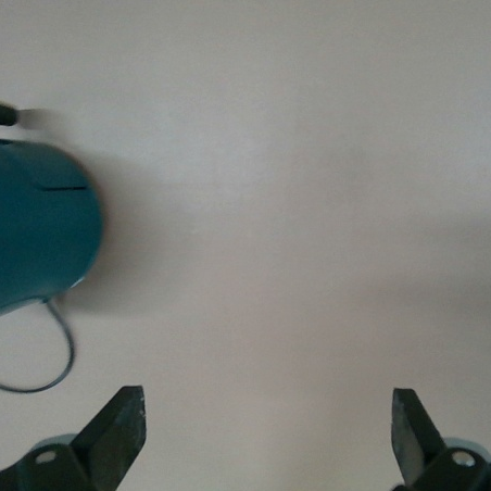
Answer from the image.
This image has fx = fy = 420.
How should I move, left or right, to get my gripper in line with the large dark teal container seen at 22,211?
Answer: Left.
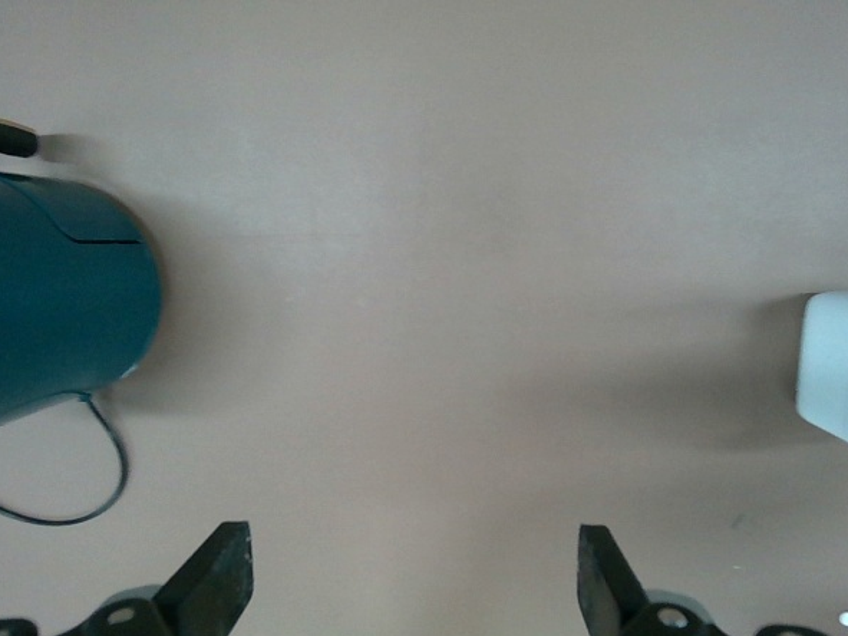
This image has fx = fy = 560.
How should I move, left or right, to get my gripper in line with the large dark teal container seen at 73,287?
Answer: Left.
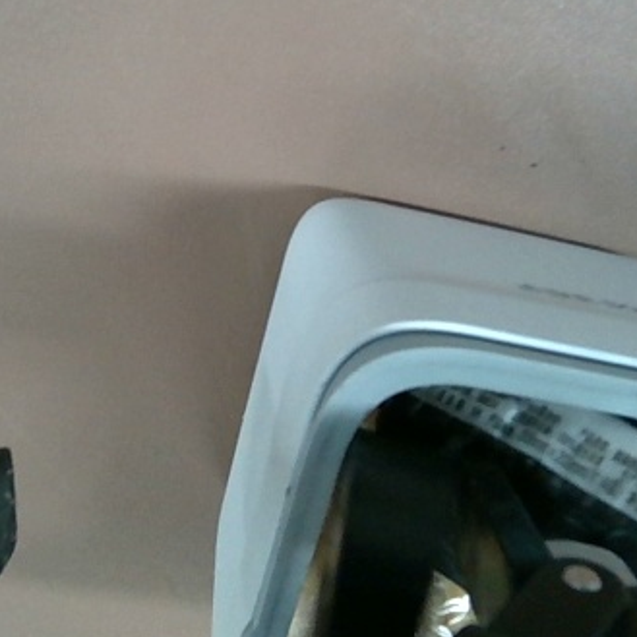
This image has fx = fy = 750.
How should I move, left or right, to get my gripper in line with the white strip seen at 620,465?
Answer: Right.
